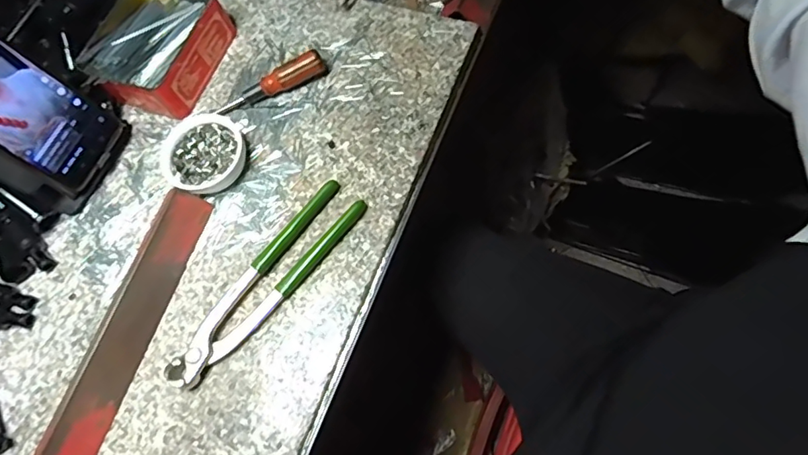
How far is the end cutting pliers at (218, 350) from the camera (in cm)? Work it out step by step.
Edges: (361, 199), (185, 390)
Actual size across the line of sight ≈ 21.0 cm
Size in the image = √((361 - 185)² + (390 - 199)²) = 260 px
Focal length ≈ 520 px
Depth = focal length × actual size / size in the image = 520 × 21.0 / 260 = 42.0 cm
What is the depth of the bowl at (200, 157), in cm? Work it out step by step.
Edges: (159, 156), (246, 156)
Actual size across the line of sight ≈ 7.8 cm
Size in the image = 246 - 159 = 87 px
Depth = focal length × actual size / size in the image = 520 × 7.8 / 87 = 46.6 cm
